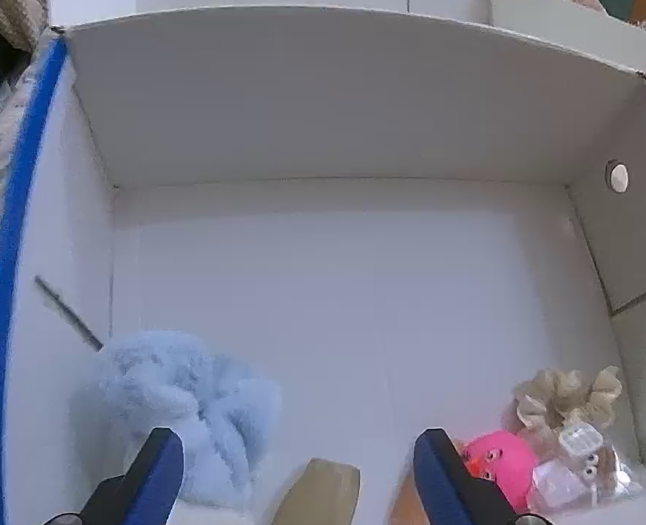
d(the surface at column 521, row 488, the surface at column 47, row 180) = 25.1 centimeters
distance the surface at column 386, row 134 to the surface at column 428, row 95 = 3.7 centimeters
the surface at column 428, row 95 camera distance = 23.6 centimeters
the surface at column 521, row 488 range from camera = 18.6 centimeters
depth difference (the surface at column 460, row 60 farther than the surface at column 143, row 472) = 12.7 centimeters
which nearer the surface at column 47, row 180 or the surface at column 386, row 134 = The surface at column 47, row 180
